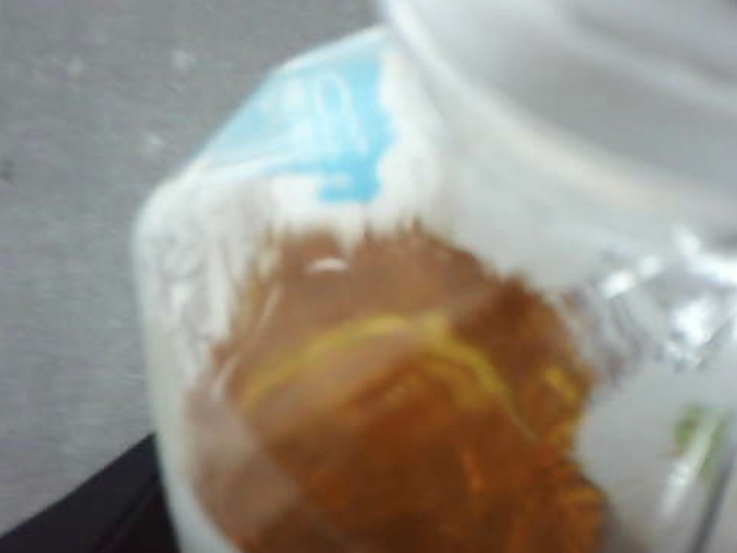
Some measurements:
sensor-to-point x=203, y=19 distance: 46.9 cm
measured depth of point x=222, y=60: 44.7 cm
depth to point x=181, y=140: 40.7 cm
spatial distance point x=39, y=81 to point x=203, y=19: 11.4 cm
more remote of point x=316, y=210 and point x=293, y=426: Point x=316, y=210
